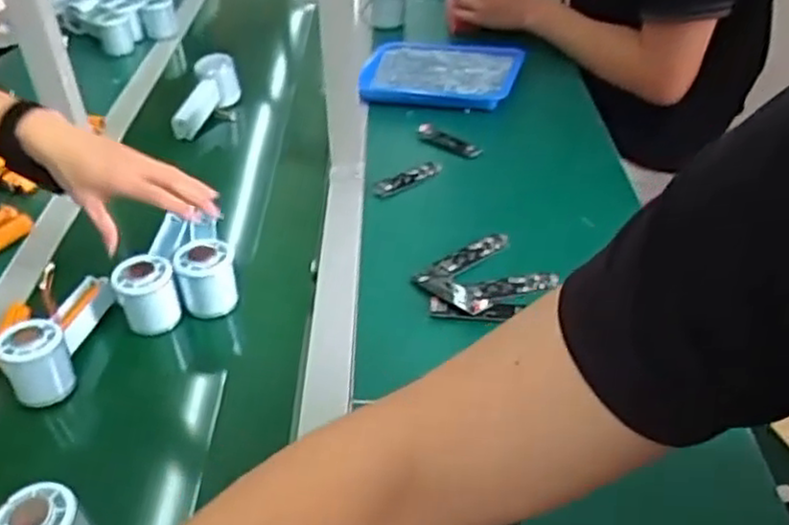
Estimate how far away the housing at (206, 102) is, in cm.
101.6
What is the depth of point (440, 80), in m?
0.996
